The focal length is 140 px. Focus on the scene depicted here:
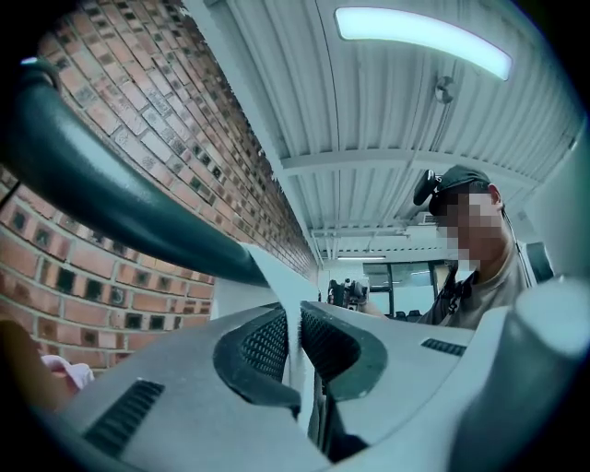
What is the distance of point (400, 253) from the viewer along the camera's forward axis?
3.759 meters

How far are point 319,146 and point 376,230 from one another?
72.71 inches

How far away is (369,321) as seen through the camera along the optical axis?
70 mm

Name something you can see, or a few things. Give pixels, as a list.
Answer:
- rail (121, 204)
- cloth (277, 286)

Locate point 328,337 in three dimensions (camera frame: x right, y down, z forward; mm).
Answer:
(21, 63, 73)

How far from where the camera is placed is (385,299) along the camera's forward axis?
354.9cm

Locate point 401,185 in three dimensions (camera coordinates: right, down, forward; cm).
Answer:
(147.4, -68.4, 159.9)

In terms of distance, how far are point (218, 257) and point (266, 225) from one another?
957mm

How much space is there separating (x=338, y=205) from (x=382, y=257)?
207.9cm

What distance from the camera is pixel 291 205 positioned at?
162.4cm

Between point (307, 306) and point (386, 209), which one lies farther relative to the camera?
point (386, 209)

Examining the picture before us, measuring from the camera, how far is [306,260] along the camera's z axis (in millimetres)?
2429

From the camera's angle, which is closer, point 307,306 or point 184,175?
point 307,306

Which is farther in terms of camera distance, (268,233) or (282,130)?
(282,130)

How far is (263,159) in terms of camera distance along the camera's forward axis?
37.38 inches

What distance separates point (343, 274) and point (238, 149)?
4052mm

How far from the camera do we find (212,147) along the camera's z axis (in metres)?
0.496

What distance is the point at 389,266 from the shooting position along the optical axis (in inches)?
152.93
